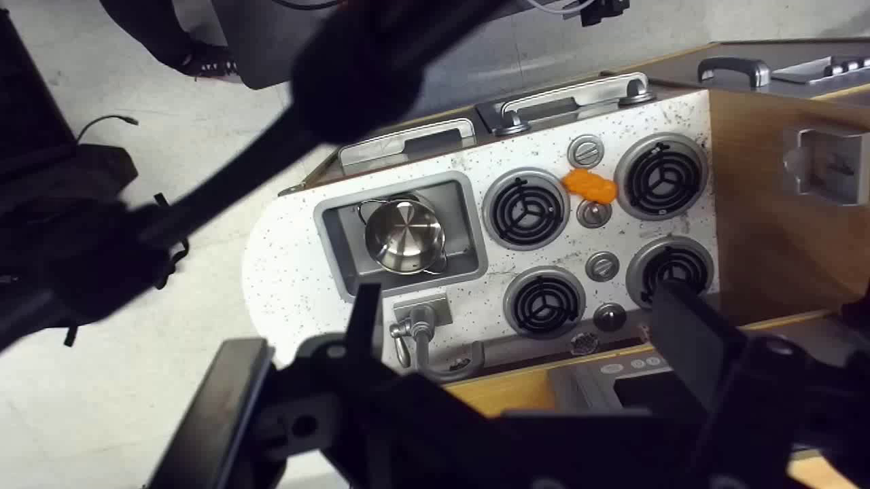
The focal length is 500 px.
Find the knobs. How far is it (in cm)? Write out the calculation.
Pixel: (586, 151)
Opposite edges: (567, 152), (603, 152)
Span in the image = 603 - 567 = 36 px
Physical span ≈ 5.2 cm
Depth = focal length * physical span / span in the image = 500 * 5.2 / 36 = 72.2 cm
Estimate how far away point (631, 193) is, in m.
0.755
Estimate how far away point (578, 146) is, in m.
0.736
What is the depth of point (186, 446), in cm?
8.5
